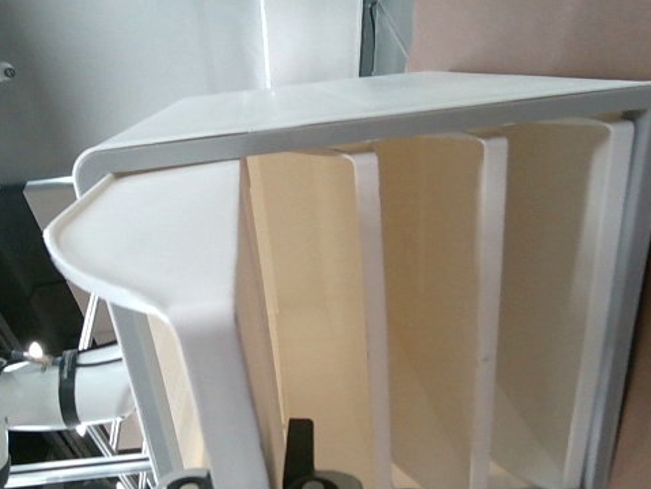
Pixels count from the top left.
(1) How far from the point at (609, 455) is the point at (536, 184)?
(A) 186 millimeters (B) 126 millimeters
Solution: (A) 186 millimeters
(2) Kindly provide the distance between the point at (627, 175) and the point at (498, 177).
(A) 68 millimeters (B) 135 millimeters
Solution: (A) 68 millimeters
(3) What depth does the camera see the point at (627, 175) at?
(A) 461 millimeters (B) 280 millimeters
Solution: (B) 280 millimeters
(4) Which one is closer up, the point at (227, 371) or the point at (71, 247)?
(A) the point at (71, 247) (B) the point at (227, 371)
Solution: (B) the point at (227, 371)
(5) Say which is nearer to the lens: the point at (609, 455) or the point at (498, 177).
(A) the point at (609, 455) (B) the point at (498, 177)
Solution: (B) the point at (498, 177)
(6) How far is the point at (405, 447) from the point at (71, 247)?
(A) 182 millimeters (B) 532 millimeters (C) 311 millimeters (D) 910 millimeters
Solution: (C) 311 millimeters
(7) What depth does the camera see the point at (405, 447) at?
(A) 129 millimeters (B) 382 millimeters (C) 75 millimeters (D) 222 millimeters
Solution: (B) 382 millimeters
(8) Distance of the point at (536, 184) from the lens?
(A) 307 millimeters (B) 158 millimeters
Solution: (A) 307 millimeters
